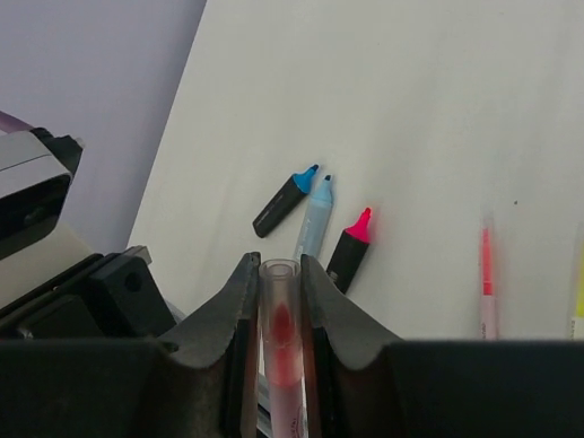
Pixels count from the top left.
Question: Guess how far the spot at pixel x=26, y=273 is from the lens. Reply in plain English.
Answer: Measured from the camera, the spot at pixel x=26, y=273 is 6.7 inches away.

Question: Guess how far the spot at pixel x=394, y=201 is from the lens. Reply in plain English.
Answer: Measured from the camera, the spot at pixel x=394, y=201 is 14.3 inches away.

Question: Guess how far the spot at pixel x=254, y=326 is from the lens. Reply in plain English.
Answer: Measured from the camera, the spot at pixel x=254, y=326 is 3.8 inches away.

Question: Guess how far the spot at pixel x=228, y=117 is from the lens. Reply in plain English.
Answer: Measured from the camera, the spot at pixel x=228, y=117 is 22.4 inches away.

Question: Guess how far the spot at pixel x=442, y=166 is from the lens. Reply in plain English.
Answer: Measured from the camera, the spot at pixel x=442, y=166 is 13.4 inches away.

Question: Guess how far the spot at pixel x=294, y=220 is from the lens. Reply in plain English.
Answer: Measured from the camera, the spot at pixel x=294, y=220 is 17.4 inches away.

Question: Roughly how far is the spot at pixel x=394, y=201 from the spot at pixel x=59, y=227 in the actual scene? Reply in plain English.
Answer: The direct distance between the spot at pixel x=394, y=201 and the spot at pixel x=59, y=227 works out to 10.1 inches.

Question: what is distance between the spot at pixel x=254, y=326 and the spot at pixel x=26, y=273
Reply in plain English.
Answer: distance from the spot at pixel x=254, y=326 to the spot at pixel x=26, y=273 is roughly 4.8 inches

